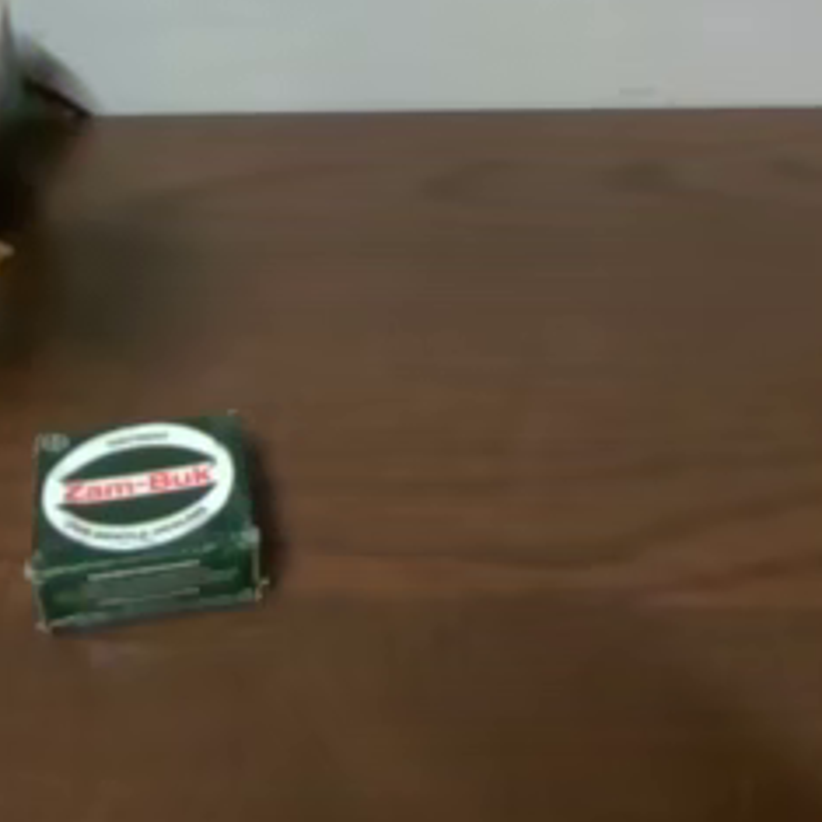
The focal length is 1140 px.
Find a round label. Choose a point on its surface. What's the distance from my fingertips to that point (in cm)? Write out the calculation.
Where the fingertips would meet: pixel (354, 702), depth ≈ 9.5 cm
Round label: pixel (138, 487), depth ≈ 32.6 cm
Ahead = object depth - fingertip depth = 32.6 - 9.5 = 23.1 cm
Right of the fingertips ≈ -6.3 cm
Down from the fingertips ≈ 2.3 cm
Straight-line distance = sqrt(ahead^2 + right^2 + down^2) = sqrt(23.1^2 + (-6.3)^2 + 2.3^2) = 24.1 cm
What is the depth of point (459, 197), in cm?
52.4
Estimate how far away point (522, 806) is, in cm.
26.2
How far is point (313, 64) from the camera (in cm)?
60.2
